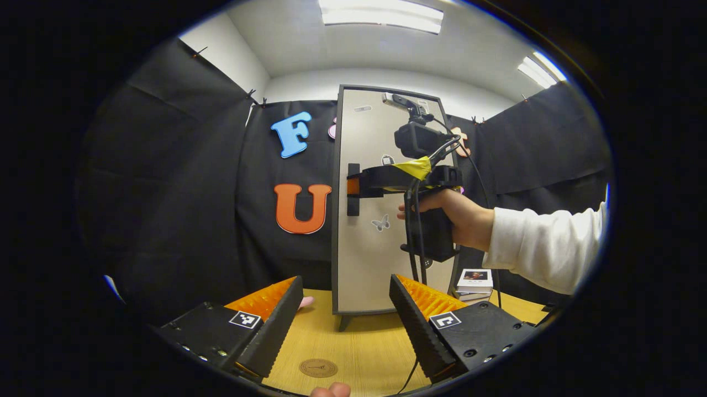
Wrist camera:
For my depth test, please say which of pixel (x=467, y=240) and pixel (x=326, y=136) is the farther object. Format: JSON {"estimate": "pixel (x=326, y=136)"}
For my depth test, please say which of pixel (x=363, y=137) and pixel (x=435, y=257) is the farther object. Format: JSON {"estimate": "pixel (x=363, y=137)"}
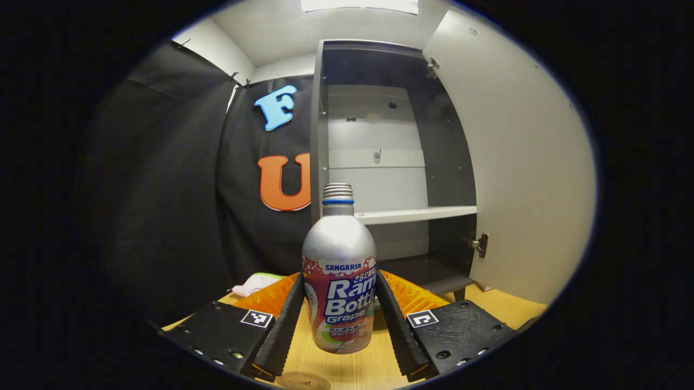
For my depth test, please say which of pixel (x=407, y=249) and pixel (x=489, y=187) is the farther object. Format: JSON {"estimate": "pixel (x=407, y=249)"}
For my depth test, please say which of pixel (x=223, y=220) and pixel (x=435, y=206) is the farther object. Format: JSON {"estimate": "pixel (x=223, y=220)"}
